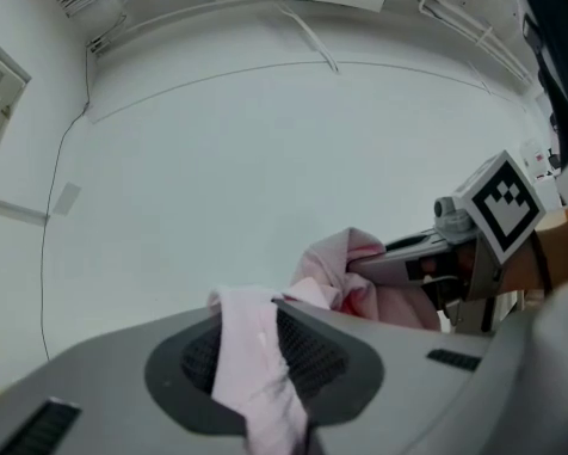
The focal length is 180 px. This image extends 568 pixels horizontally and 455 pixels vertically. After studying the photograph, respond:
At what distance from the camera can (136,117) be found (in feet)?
2.297

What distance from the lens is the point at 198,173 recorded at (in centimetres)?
71.2

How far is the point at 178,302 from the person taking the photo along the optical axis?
0.635 meters

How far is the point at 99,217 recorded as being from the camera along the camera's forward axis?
61.4 centimetres

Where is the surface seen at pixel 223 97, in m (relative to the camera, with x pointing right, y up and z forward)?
(-0.302, 0.693, 0.776)

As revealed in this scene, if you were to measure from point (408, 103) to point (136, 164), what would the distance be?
5.474ft

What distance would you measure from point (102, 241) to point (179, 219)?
0.445 meters

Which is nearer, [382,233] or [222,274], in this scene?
[222,274]

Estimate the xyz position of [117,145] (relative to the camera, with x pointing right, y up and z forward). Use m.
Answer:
(-0.899, 0.446, 0.669)

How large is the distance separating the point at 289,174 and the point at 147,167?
684mm

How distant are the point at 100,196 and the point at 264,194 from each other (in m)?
0.851

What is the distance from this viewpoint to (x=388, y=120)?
2.895 ft

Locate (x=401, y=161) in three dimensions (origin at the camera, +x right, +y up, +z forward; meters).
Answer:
(0.630, 0.332, 0.851)

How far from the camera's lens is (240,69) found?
81.4 cm

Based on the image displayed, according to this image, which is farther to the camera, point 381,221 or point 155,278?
point 381,221

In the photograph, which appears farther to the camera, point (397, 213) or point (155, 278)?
point (397, 213)

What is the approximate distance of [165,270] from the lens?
0.644 m

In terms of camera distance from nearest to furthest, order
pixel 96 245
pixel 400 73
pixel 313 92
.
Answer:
pixel 96 245 → pixel 313 92 → pixel 400 73

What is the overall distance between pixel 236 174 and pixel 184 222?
306 millimetres

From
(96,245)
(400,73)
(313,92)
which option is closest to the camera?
(96,245)

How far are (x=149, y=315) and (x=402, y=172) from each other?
1.377m

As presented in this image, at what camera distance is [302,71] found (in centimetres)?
86.3

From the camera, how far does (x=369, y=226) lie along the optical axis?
77.4 cm
